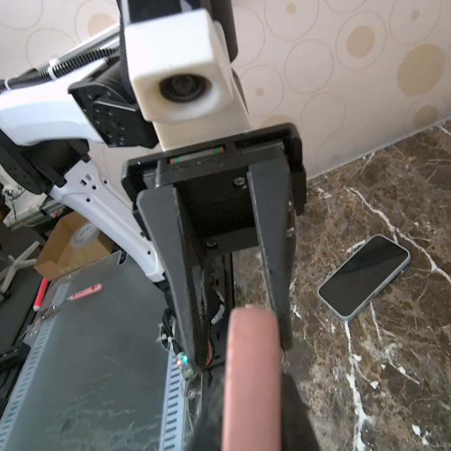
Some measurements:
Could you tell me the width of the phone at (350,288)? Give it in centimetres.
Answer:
Approx. 7.0 centimetres
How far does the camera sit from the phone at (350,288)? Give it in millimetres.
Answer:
Approx. 542 millimetres
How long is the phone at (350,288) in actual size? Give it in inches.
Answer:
Approx. 6.0 inches
